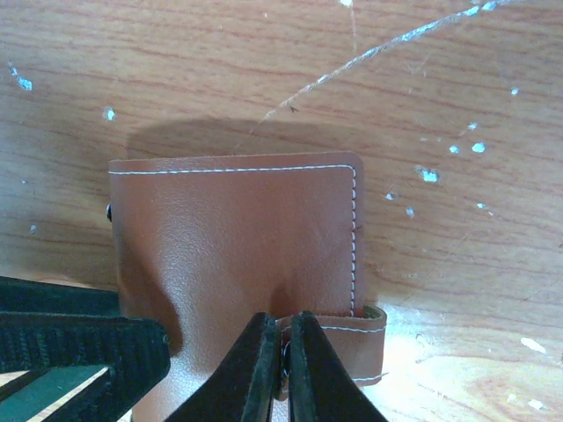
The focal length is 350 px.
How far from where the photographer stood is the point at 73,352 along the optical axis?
0.080 metres

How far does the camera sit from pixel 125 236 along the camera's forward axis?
99 millimetres

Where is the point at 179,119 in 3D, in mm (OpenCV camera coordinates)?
(-32, -29, 109)

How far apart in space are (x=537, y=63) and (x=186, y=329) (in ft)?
0.401

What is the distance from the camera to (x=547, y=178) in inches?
3.84

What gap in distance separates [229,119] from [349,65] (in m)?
0.039

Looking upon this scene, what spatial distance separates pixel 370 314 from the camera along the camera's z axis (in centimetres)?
10.2

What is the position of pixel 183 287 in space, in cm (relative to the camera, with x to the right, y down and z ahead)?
(-2.8, 2.2, 9.8)

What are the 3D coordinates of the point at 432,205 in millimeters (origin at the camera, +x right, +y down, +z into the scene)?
(46, -1, 103)

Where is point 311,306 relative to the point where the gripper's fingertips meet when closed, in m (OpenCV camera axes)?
(0.007, -0.004, 0.004)

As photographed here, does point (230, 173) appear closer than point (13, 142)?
Yes

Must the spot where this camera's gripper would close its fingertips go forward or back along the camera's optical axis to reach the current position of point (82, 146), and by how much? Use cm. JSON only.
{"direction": "forward", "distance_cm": 2.0}

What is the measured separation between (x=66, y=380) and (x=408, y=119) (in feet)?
0.433

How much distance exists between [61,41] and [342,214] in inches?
4.14

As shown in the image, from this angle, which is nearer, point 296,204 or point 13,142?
point 296,204

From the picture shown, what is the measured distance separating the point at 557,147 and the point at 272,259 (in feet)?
0.283

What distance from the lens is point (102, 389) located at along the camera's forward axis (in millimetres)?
84

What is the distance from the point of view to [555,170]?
97 millimetres

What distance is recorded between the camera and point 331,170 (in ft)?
0.313

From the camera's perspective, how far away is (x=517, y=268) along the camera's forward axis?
10.3 centimetres

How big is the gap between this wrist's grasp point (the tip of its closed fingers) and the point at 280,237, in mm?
25

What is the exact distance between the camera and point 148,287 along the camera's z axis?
9.9 centimetres

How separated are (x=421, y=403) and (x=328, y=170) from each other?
0.287 ft

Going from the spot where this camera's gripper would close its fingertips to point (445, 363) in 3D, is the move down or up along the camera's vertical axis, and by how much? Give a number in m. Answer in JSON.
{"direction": "down", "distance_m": 0.018}
